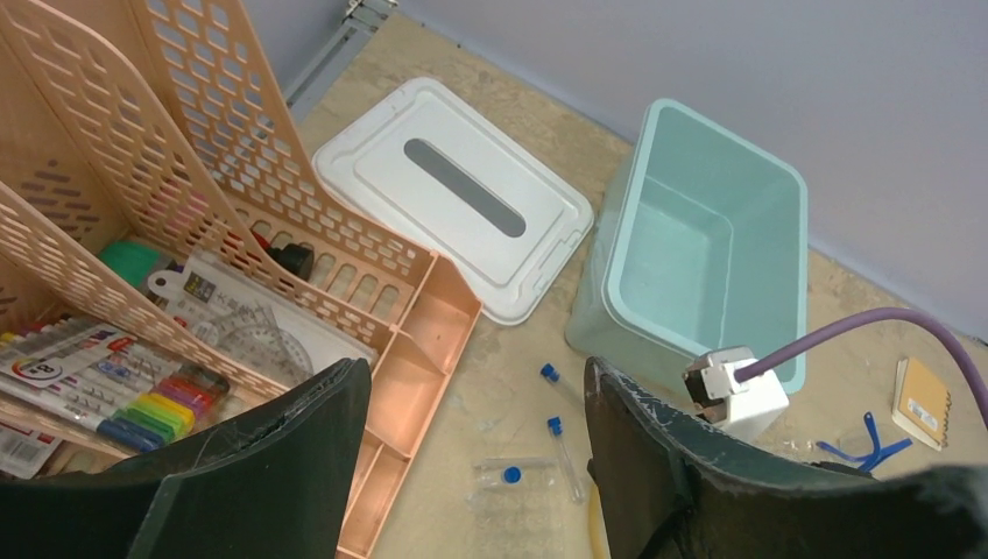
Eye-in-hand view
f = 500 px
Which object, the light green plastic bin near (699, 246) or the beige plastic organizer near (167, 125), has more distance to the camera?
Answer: light green plastic bin
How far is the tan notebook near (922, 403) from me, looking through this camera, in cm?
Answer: 69.3
